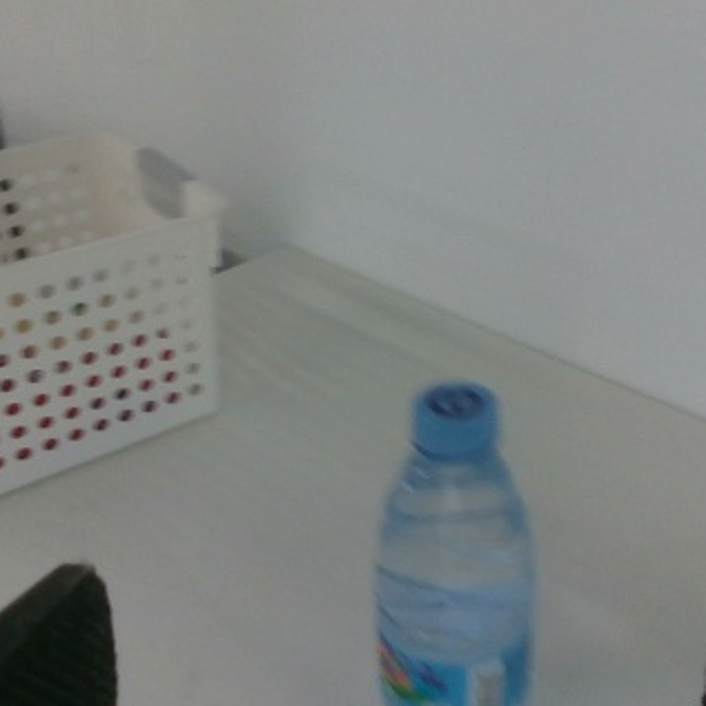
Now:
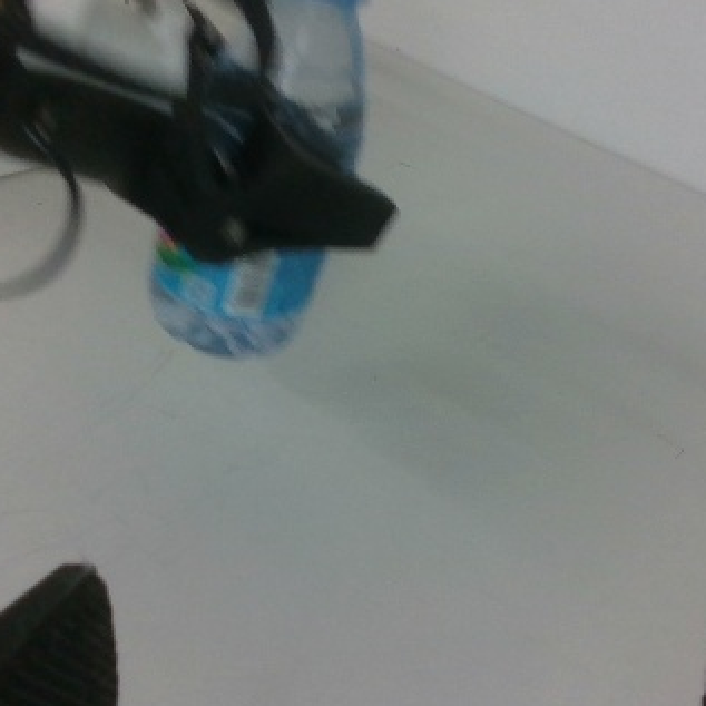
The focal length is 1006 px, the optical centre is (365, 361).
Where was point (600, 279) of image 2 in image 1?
[665, 550]
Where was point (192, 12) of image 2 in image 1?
moved
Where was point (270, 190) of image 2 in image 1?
moved
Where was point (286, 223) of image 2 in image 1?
moved
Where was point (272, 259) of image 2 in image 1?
moved
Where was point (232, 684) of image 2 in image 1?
out of view
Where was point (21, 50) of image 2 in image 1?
moved
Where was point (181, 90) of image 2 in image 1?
moved
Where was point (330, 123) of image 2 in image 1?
moved
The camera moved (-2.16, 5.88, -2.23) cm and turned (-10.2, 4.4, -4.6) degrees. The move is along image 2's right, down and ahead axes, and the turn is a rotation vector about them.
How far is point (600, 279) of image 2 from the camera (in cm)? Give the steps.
Match in image 1: (665, 550)
Lens distortion: small
Without the rotation = (665, 550) rotated by (10.2, -4.4, 4.6) degrees = (569, 386)
Shift in y = 386 - 279 = 107 px
Pixels from centre = 386 - 361 = 25 px
Depth = (focal length * move down - pixels from centre * move ahead) / shift = (1006 * 5.88 - 25 * (-2.23)) / 107 = (5915.28 - (-55.75)) / 107 = 5971.03 / 107 = 55.8 cm
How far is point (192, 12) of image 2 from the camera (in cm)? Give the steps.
Match in image 1: it moved, so can't triangulate
Depth by eye ≈ 31.4 cm
